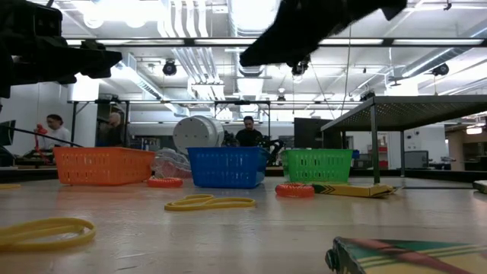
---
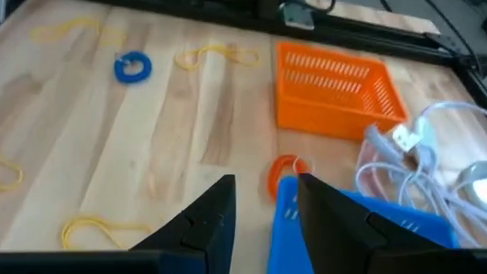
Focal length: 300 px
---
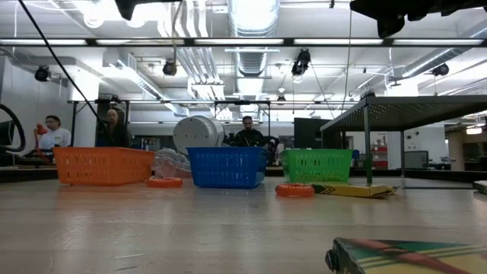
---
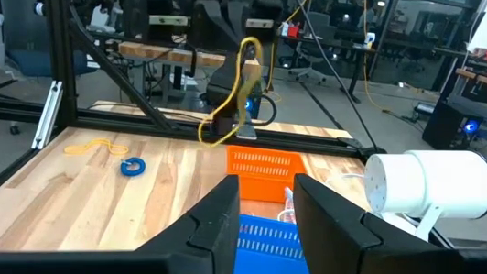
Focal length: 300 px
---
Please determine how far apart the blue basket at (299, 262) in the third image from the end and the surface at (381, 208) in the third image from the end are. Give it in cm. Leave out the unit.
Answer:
8.6
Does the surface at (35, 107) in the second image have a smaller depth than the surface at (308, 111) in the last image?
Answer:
yes
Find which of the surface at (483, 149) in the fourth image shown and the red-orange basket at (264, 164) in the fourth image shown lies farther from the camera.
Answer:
surface at (483, 149) in the fourth image shown
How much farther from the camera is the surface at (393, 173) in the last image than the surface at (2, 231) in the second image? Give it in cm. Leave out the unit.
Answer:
19.8
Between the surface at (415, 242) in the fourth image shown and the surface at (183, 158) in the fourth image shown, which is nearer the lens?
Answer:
surface at (415, 242) in the fourth image shown
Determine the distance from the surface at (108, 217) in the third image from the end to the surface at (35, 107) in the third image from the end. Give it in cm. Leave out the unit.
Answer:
15.9
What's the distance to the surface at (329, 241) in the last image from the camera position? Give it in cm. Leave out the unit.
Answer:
7.4
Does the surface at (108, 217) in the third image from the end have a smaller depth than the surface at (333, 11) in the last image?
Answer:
yes
